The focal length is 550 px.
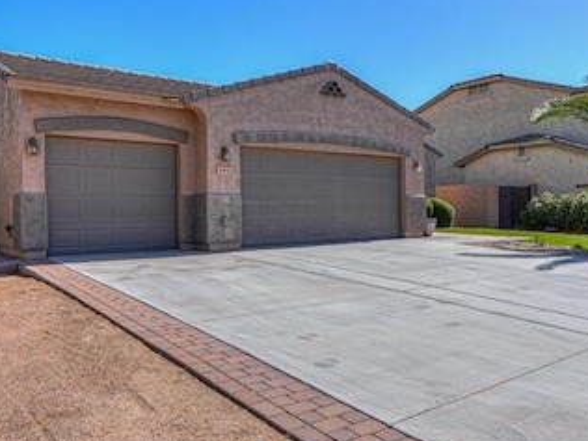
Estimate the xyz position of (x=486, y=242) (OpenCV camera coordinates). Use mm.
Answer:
(5523, 634, 15168)

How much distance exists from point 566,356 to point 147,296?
5.24 m

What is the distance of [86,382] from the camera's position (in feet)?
15.1

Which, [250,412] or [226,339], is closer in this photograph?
[250,412]

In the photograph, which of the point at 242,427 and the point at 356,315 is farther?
the point at 356,315

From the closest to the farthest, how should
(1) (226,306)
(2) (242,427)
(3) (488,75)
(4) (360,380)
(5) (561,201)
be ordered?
1. (2) (242,427)
2. (4) (360,380)
3. (1) (226,306)
4. (5) (561,201)
5. (3) (488,75)

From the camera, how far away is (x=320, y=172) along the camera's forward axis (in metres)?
15.6

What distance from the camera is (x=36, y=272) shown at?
9901 mm

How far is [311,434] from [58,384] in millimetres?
2246

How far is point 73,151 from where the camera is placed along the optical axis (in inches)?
497

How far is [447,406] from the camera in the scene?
3.77 m

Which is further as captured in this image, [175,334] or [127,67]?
[127,67]

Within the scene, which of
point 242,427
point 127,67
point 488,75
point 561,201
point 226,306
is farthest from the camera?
point 488,75

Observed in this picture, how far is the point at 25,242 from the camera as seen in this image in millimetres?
11763

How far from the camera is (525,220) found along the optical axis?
887 inches

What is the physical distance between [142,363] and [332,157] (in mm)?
11549

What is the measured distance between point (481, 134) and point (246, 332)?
2593cm

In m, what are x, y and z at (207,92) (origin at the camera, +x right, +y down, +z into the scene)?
(-2.00, -3.06, 13.26)

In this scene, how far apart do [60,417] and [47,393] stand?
546 millimetres

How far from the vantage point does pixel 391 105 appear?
1656 cm

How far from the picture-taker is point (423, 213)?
57.1 feet

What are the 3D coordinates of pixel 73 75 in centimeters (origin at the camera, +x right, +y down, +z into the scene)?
(-525, -351, 1377)

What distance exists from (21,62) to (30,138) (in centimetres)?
302
